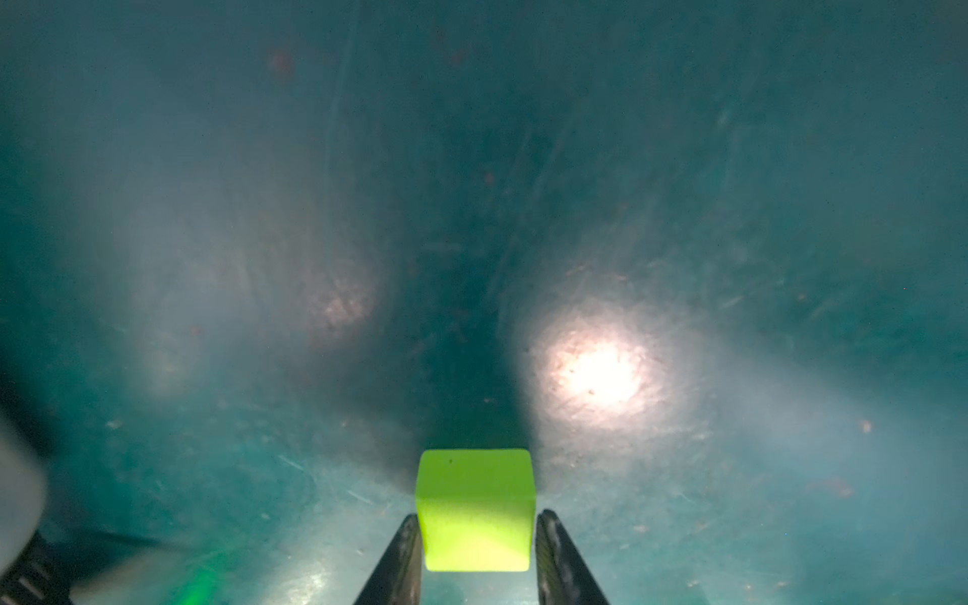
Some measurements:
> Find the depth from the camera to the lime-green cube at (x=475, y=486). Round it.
About 9 cm.
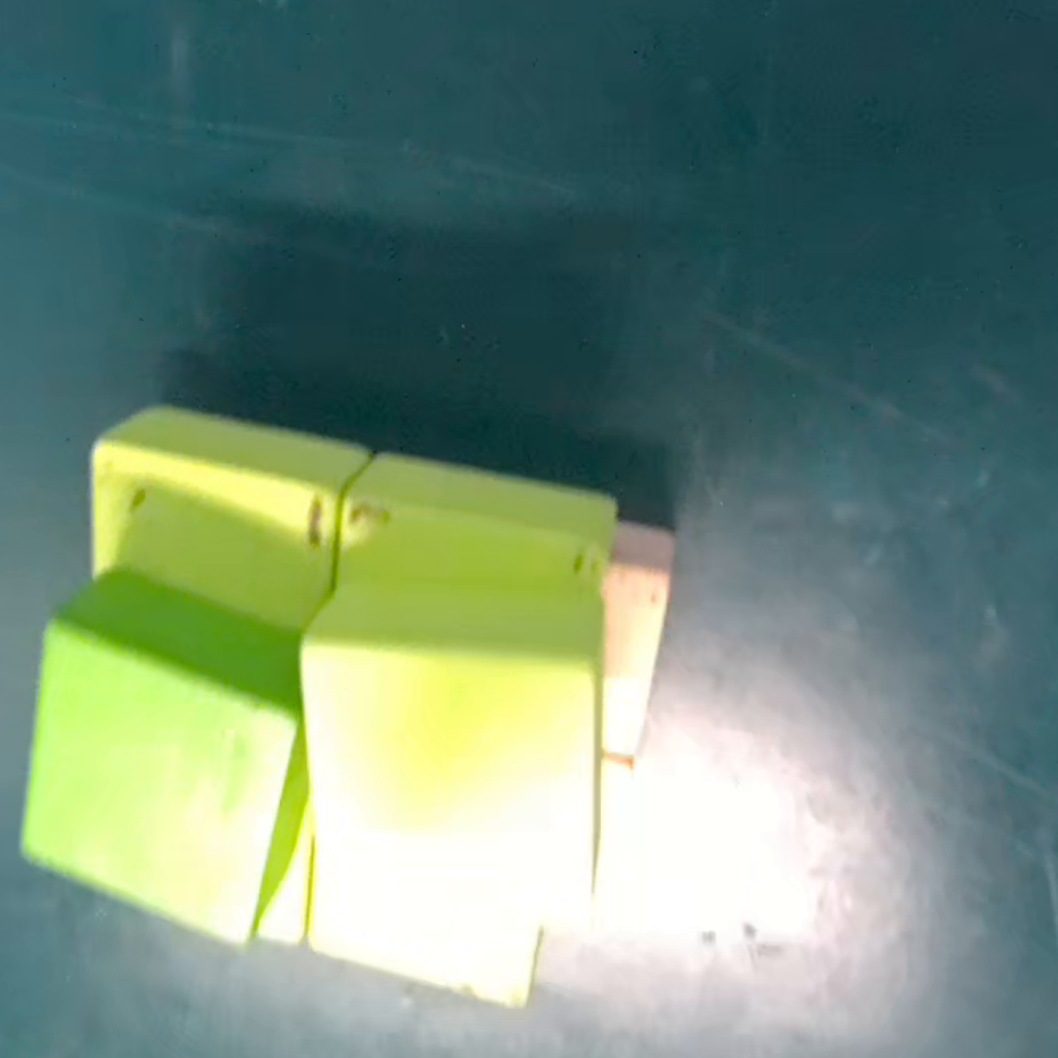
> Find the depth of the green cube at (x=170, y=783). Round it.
About 12 cm.
